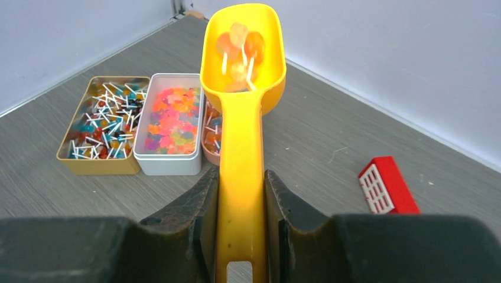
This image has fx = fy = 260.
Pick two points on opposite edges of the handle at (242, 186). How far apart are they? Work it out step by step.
Actual size: about 2.1 cm
Edges: (219, 186), (263, 186)
Size in pixels = 263 - 219 = 44 px
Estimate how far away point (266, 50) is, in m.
0.20
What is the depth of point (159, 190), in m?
0.42
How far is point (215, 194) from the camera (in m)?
0.12
